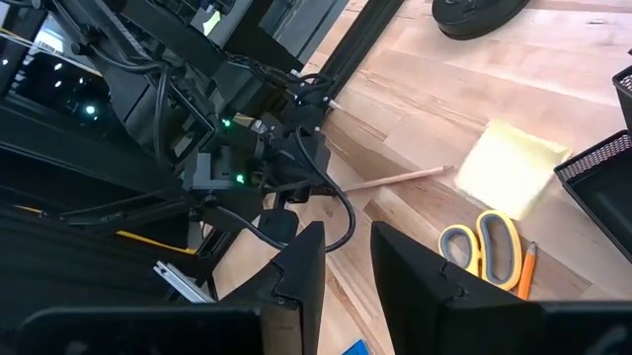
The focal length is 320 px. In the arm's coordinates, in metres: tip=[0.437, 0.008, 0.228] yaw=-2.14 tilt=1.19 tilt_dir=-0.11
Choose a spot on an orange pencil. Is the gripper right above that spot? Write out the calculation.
Orange pencil: at (529, 257)
Spot straight below the gripper: (564, 326)
Error right in the picture ~ -0.004 m
Error up in the picture ~ 0.053 m
Picture right, in the arm's axes = (cos(yaw), sin(yaw)) = (cos(-2.14), sin(-2.14)) = (-0.539, -0.842)
Picture up, in the arm's axes = (-sin(yaw), cos(yaw)) = (0.842, -0.539)
Move = error right * picture right + error up * picture up = -0.004 * (-0.539, -0.842) + 0.053 * (0.842, -0.539) = (0.047, -0.025) m
Goal = tip + move = (0.437, 0.008) + (0.047, -0.025) = (0.484, -0.017) m
Distance to move = sqrt(0.047**2 + (-0.025)**2) = 0.053 m
Lined up (within 0.02 m)? 0.053 >= 0.02, so no
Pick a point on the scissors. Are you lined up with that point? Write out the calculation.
Scissors: at (479, 243)
Spot straight below the gripper: (564, 326)
Error right in the picture ~ -0.039 m
Error up in the picture ~ 0.078 m
Picture right, in the arm's axes = (cos(yaw), sin(yaw)) = (cos(-2.14), sin(-2.14)) = (-0.539, -0.842)
Picture up, in the arm's axes = (-sin(yaw), cos(yaw)) = (0.842, -0.539)
Move = error right * picture right + error up * picture up = -0.039 * (-0.539, -0.842) + 0.078 * (0.842, -0.539) = (0.087, -0.009) m
Goal = tip + move = (0.437, 0.008) + (0.087, -0.009) = (0.524, -0.001) m
Distance to move = sqrt(0.087**2 + (-0.009)**2) = 0.087 m
Lined up (within 0.02 m)? 0.087 >= 0.02, so no
